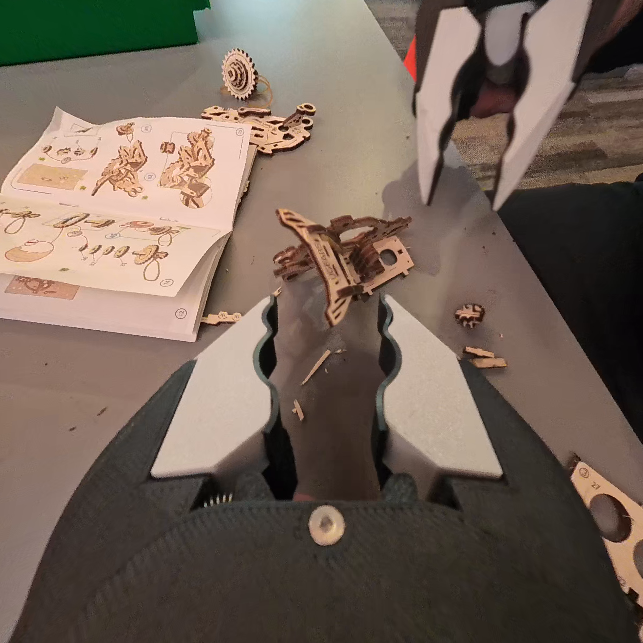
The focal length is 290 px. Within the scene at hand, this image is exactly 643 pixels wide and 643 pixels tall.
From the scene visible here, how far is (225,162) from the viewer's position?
22.0 centimetres

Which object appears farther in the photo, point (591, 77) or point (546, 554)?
point (591, 77)

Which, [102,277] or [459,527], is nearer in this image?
[459,527]

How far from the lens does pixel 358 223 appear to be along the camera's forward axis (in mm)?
162

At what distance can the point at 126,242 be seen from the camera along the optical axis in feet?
0.57

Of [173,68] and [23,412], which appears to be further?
[173,68]

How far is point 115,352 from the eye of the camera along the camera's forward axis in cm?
17.0

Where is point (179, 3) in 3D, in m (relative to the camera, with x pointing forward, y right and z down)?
(0.278, -0.132, -0.297)

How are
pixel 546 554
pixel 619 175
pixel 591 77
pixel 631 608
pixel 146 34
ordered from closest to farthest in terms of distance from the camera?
pixel 546 554
pixel 631 608
pixel 146 34
pixel 619 175
pixel 591 77

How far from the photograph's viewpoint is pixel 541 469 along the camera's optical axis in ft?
0.20

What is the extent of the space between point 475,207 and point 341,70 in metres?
0.21

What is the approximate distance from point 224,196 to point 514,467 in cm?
22.5

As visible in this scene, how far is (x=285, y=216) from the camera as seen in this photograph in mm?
131

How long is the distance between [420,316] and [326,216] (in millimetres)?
105

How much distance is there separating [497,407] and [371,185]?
21.5cm

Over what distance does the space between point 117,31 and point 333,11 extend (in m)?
0.25

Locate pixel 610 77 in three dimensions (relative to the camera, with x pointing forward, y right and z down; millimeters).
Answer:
(1744, 1792, -1499)

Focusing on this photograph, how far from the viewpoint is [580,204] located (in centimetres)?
24.9

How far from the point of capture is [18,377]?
16.1cm

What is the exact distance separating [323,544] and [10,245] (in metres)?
0.22

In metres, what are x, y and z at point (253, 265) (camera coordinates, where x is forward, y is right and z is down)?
(0.200, -0.046, -0.038)

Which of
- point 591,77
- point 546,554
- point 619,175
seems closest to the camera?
point 546,554

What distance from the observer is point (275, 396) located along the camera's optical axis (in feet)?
0.26
